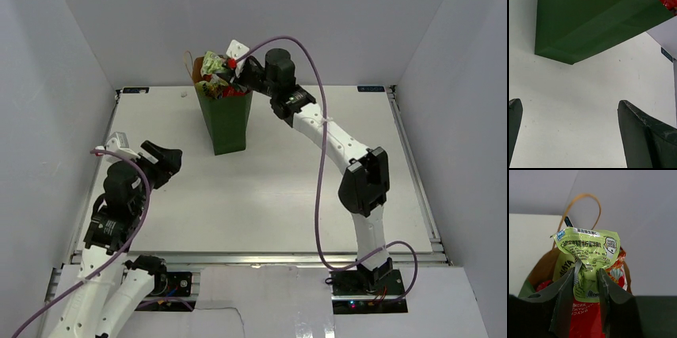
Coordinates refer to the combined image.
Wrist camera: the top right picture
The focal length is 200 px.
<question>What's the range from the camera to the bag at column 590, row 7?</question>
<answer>0.337 meters</answer>
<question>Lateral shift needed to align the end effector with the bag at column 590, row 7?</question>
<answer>right 0.028 meters</answer>
